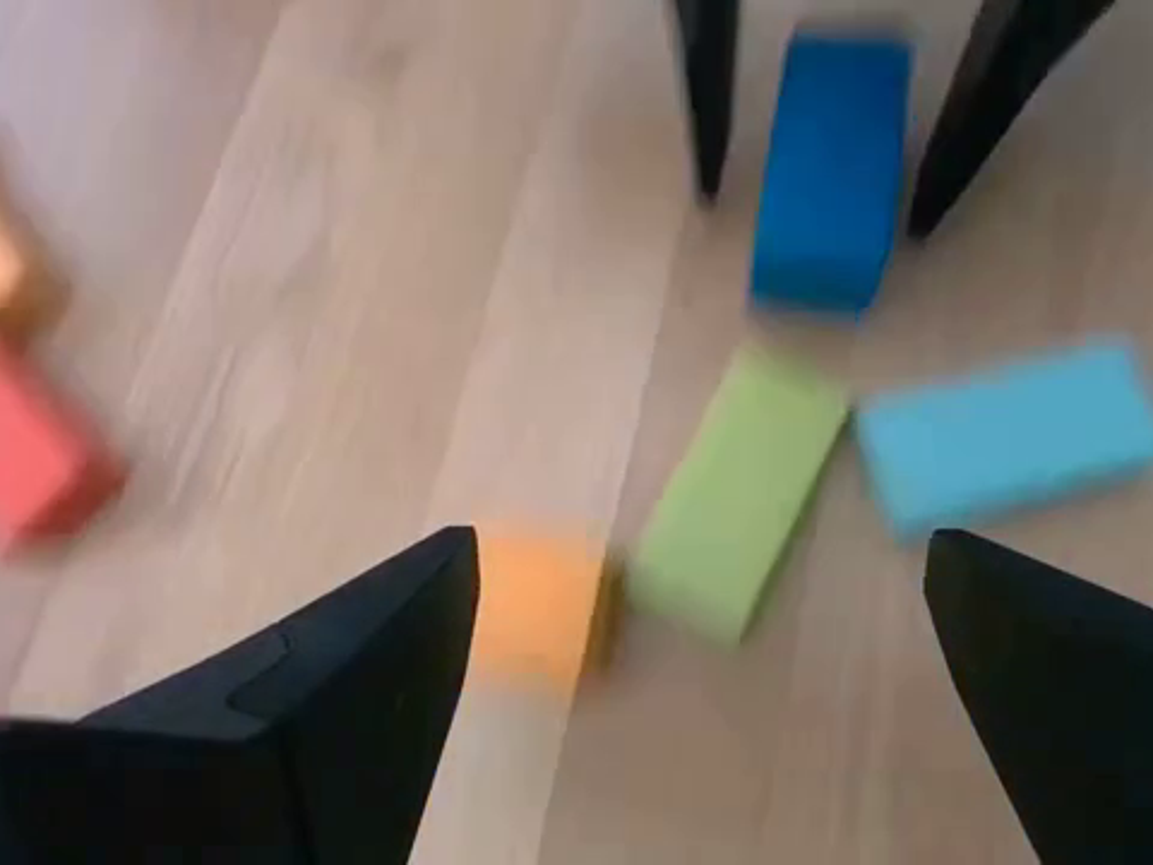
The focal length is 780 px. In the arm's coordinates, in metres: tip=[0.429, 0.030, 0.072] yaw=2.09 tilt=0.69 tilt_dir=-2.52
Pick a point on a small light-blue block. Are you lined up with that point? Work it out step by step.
Small light-blue block: pixel (990, 443)
Going straight down, the gripper lands at: (702, 619)
Offset right in the image ≈ 0.063 m
Offset up in the image ≈ 0.035 m
Image right, in the arm's axes = (cos(yaw), sin(yaw)) = (cos(2.09), sin(2.09)) = (-0.496, 0.868)
Image up, in the arm's axes = (-sin(yaw), cos(yaw)) = (-0.868, -0.496)
Move = offset right × image right + offset up × image up = 0.063 × (-0.496, 0.868) + 0.035 × (-0.868, -0.496) = (-0.062, 0.037) m
New position = tip + move = (0.429, 0.030) + (-0.062, 0.037) = (0.367, 0.067) m
Distance to move = √((-0.062)² + 0.037²) = 0.072 m
Lined up (within 0.02 m)? 0.072 ≥ 0.02, so no
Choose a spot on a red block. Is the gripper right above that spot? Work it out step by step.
Red block: pixel (34, 472)
Going straight down, the gripper lands at: (702, 619)
Offset right in the image ≈ -0.164 m
Offset up in the image ≈ 0.037 m
Image right, in the arm's axes = (cos(yaw), sin(yaw)) = (cos(2.09), sin(2.09)) = (-0.496, 0.868)
Image up, in the arm's axes = (-sin(yaw), cos(yaw)) = (-0.868, -0.496)
Move = offset right × image right + offset up × image up = -0.164 × (-0.496, 0.868) + 0.037 × (-0.868, -0.496) = (0.049, -0.161) m
New position = tip + move = (0.429, 0.030) + (0.049, -0.161) = (0.478, -0.131) m
Distance to move = √(0.049² + (-0.161)²) = 0.168 m
Lined up (within 0.02 m)? 0.168 ≥ 0.02, so no
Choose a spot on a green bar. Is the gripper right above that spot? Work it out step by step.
Green bar: pixel (745, 479)
Going straight down, the gripper lands at: (702, 619)
Offset right in the image ≈ 0.010 m
Offset up in the image ≈ 0.030 m
Image right, in the arm's axes = (cos(yaw), sin(yaw)) = (cos(2.09), sin(2.09)) = (-0.496, 0.868)
Image up, in the arm's axes = (-sin(yaw), cos(yaw)) = (-0.868, -0.496)
Move = offset right × image right + offset up × image up = 0.010 × (-0.496, 0.868) + 0.030 × (-0.868, -0.496) = (-0.031, -0.006) m
New position = tip + move = (0.429, 0.030) + (-0.031, -0.006) = (0.398, 0.024) m
Distance to move = √((-0.031)² + (-0.006)²) = 0.032 m
Lined up (within 0.02 m)? 0.032 ≥ 0.02, so no
